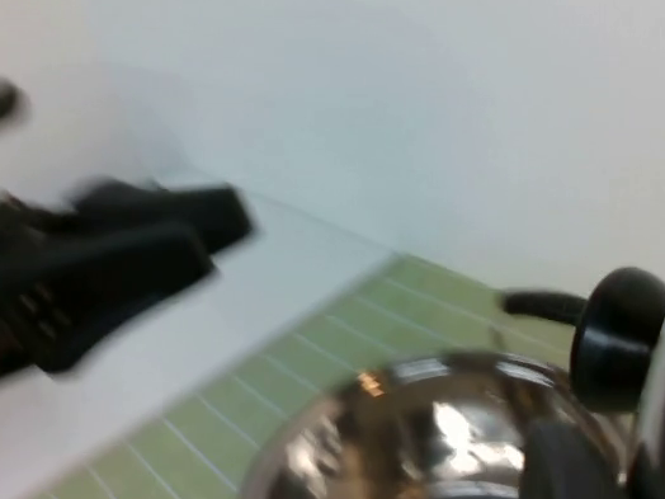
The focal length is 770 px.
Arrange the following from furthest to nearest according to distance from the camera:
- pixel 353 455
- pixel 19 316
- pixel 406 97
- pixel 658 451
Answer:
pixel 406 97 → pixel 353 455 → pixel 19 316 → pixel 658 451

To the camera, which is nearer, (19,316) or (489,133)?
(19,316)

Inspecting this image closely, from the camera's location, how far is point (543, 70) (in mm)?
580

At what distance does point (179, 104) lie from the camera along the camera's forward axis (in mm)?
1122

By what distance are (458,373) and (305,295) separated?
0.351 metres

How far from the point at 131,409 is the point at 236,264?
259 mm

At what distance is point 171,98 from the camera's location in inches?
44.53

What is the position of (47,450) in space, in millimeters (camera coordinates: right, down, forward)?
(-283, 200, 757)

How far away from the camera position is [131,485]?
2.272ft

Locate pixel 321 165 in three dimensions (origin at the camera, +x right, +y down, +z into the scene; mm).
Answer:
(-13, -100, 916)

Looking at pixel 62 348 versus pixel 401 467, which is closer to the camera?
pixel 62 348

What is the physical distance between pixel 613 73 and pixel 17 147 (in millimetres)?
911

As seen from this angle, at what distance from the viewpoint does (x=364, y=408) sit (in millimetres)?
535

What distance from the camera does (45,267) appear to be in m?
0.253

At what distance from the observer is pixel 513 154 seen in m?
0.653

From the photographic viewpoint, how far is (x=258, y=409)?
72.8cm

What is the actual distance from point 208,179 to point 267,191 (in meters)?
0.162
